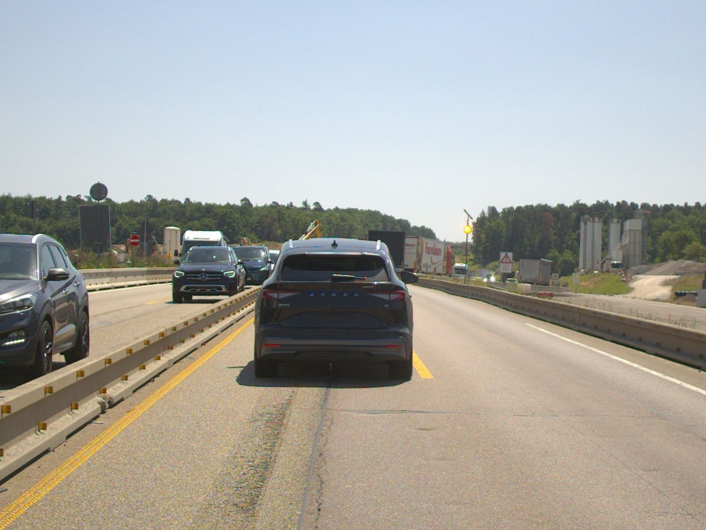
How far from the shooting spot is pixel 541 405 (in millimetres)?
15893

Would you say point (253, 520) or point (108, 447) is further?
point (108, 447)

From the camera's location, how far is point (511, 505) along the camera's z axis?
963 centimetres

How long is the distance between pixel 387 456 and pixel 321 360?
18.1 feet

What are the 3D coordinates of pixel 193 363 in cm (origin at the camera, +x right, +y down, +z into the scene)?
(-204, 126, 2060)

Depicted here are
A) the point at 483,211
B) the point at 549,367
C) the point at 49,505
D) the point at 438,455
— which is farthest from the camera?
the point at 483,211

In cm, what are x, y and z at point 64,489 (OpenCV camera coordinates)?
(-180, 139, 1004)

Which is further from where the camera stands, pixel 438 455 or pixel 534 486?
pixel 438 455

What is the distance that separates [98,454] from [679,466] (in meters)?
4.18

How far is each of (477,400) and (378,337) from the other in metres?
1.38

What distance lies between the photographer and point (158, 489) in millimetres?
10029

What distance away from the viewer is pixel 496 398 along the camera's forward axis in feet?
53.9

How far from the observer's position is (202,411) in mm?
14685

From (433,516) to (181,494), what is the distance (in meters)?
1.67

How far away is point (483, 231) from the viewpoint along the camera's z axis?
69950mm

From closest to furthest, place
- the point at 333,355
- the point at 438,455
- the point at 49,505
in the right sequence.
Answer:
the point at 49,505
the point at 438,455
the point at 333,355

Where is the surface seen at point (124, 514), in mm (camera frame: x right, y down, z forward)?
(-1293, 1398, 9117)

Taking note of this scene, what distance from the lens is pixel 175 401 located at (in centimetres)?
1568

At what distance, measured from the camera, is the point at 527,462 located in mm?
11566

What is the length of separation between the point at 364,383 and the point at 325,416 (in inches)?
136

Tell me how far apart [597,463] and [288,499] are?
299cm

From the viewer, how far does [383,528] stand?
879cm

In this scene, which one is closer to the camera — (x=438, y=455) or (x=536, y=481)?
(x=536, y=481)
